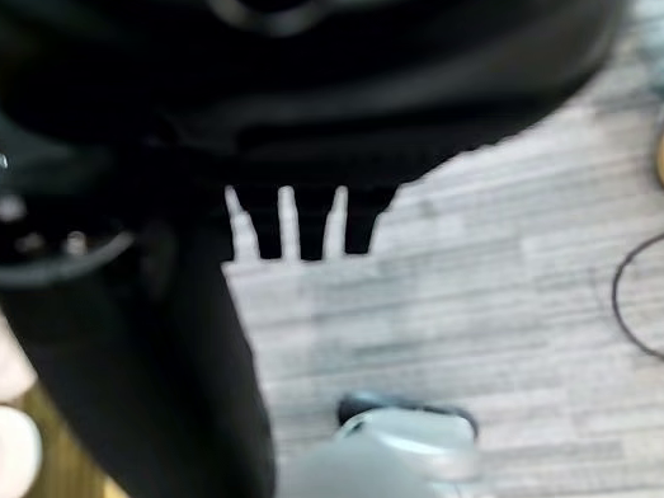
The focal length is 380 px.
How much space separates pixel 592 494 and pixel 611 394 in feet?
0.41

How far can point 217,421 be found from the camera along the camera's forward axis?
3.17 inches

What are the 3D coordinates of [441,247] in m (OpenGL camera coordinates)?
(0.162, 0.003, -0.581)

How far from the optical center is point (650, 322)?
50.3 centimetres

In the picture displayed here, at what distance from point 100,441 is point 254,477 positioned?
0.131ft

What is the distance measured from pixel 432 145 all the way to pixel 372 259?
53.8 cm

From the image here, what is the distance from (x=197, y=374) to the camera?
0.07 meters

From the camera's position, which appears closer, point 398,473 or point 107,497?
point 398,473

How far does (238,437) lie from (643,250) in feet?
2.02

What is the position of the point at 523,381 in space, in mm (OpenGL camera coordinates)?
(252, -175, -513)

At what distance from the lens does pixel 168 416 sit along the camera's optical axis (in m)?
0.07

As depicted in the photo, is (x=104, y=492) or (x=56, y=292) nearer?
(x=56, y=292)

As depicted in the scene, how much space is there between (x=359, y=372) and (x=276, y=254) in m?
0.48

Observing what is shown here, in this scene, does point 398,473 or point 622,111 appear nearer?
point 398,473

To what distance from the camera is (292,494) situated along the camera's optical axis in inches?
4.80

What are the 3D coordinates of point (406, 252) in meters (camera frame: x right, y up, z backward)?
(0.113, -0.005, -0.590)

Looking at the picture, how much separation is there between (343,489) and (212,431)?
73 millimetres

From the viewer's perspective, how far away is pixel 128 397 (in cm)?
6.8

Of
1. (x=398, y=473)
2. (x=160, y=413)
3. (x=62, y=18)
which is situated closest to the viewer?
(x=62, y=18)

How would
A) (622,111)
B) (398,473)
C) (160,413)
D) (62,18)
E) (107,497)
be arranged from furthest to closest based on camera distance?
1. (622,111)
2. (107,497)
3. (398,473)
4. (160,413)
5. (62,18)

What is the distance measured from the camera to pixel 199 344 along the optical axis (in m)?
0.07

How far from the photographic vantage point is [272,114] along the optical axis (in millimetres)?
56

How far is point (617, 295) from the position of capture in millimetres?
518
